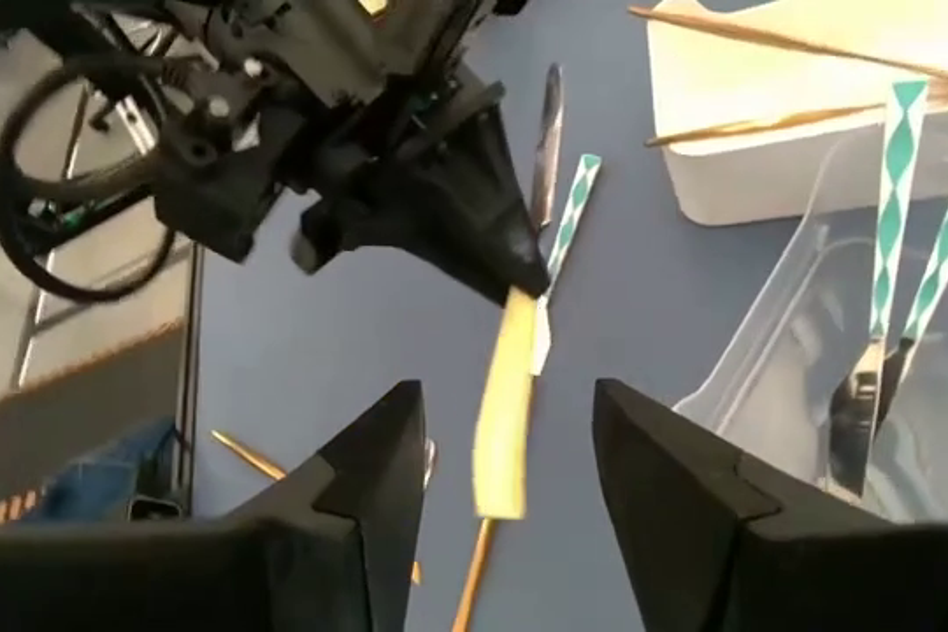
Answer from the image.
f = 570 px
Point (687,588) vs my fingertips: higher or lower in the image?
Lower
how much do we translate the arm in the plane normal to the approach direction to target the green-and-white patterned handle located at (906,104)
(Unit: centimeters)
Right 19.5 cm / up 5.6 cm
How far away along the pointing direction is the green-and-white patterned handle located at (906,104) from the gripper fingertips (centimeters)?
About 17.9 cm
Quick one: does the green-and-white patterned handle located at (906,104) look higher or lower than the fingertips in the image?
Higher
